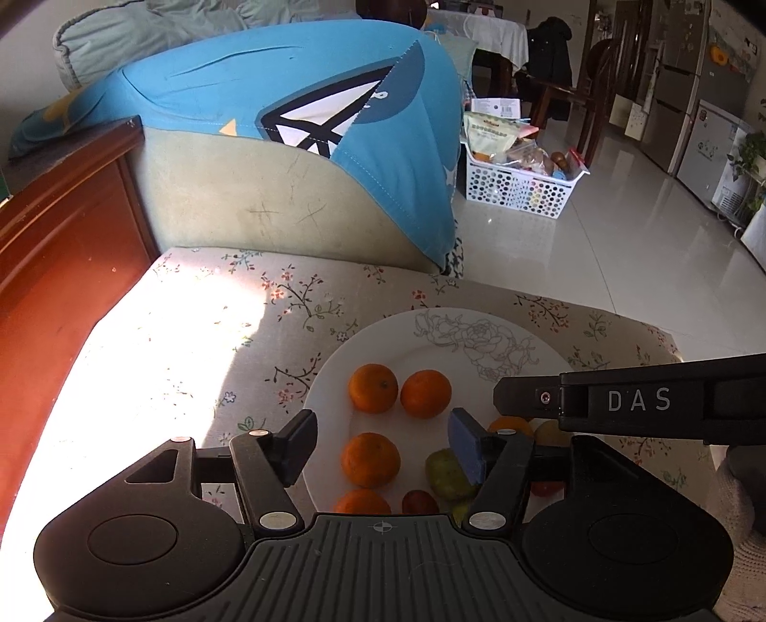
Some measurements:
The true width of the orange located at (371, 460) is 3 cm.
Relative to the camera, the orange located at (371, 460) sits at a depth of 19 cm.
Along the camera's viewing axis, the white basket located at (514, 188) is 105 cm out.
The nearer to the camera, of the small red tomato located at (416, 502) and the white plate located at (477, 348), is the small red tomato.
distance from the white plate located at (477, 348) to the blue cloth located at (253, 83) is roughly 27 cm
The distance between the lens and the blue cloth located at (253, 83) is 21 cm.
